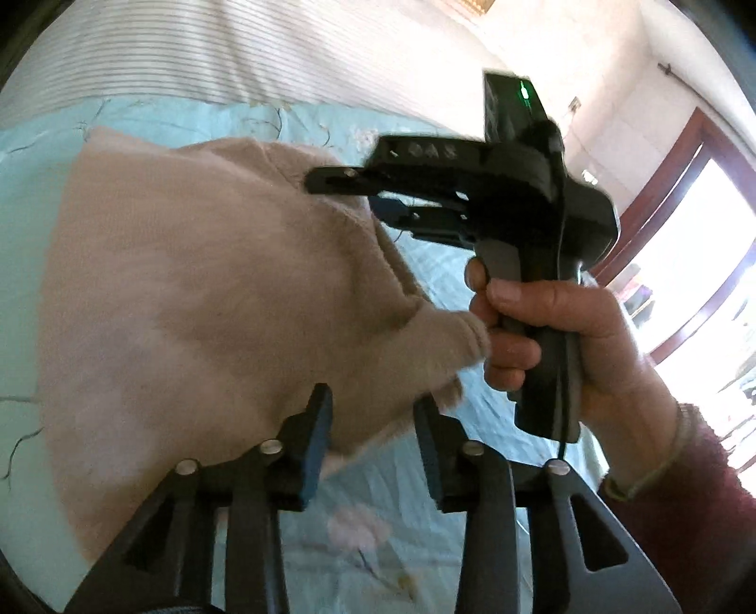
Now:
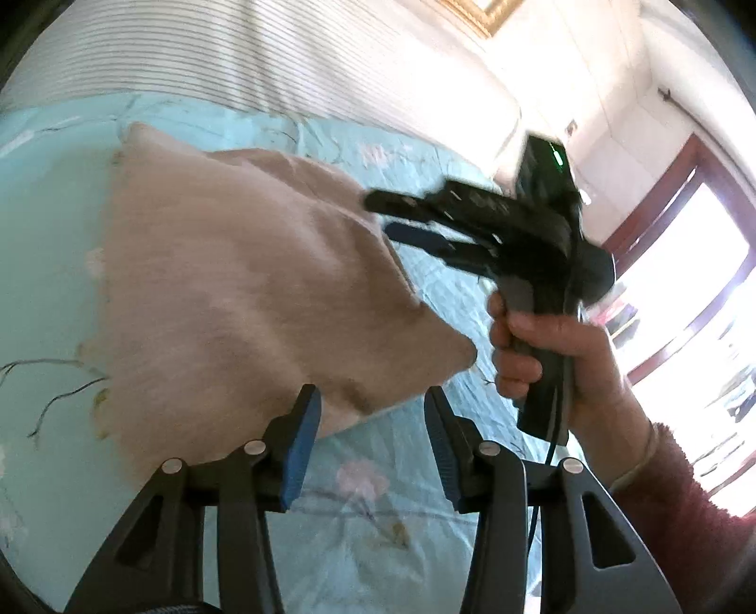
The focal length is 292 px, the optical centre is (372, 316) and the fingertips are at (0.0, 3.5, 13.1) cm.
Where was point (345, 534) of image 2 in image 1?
[339, 589]
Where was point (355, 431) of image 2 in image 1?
[348, 473]
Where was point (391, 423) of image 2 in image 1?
[394, 459]
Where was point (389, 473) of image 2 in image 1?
[391, 518]
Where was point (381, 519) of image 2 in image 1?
[383, 571]
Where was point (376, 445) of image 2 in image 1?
[375, 486]
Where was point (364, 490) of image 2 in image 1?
[361, 539]
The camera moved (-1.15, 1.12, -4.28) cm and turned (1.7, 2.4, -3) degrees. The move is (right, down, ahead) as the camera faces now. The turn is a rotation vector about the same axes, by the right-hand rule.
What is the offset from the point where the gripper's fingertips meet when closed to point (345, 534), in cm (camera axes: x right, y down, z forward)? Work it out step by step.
In image 1: (339, 589)
Lens distortion: too large to triangulate
Estimated depth ~ 12.9 cm
Right of the camera ~ -1.5 cm
Down from the camera ~ 12.1 cm
From the fingertips = (right, down, depth) - fingertips = (-1.5, 12.1, 12.9) - (0.0, 3.5, 13.1) = (-1.5, 8.6, -0.2) cm
Is that point where the fingertips would close? no
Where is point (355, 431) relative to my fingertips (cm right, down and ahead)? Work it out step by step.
In image 1: (348, 473)
Lens distortion: too large to triangulate
Estimated depth ~ 17.7 cm
Right of the camera ~ -1.1 cm
Down from the camera ~ 7.4 cm
From the fingertips = (right, down, depth) - fingertips = (-1.1, 7.4, 17.7) - (0.0, 3.5, 13.1) = (-1.1, 3.9, 4.6) cm
Is that point where the fingertips would close? no
